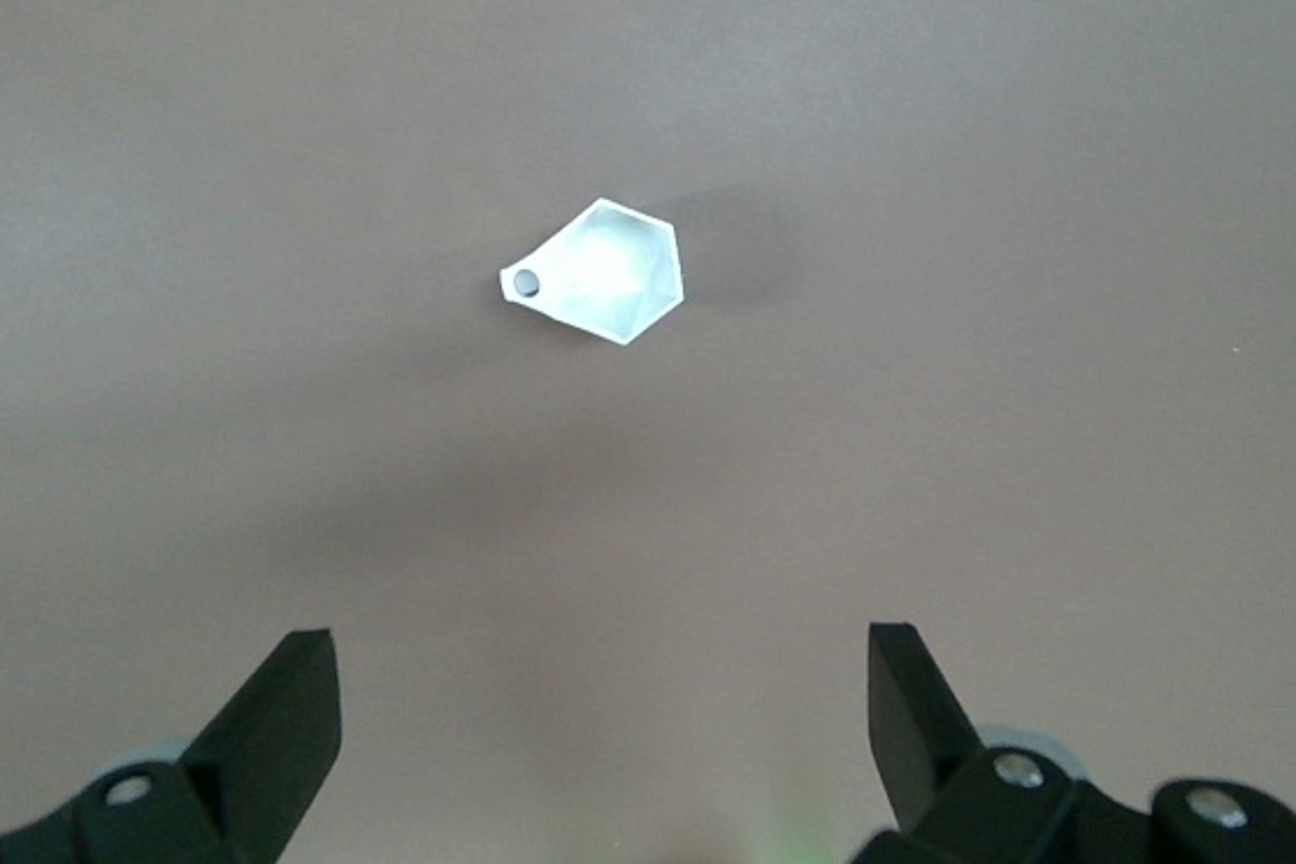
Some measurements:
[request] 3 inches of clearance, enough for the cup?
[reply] no
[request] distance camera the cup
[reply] 24.2 inches
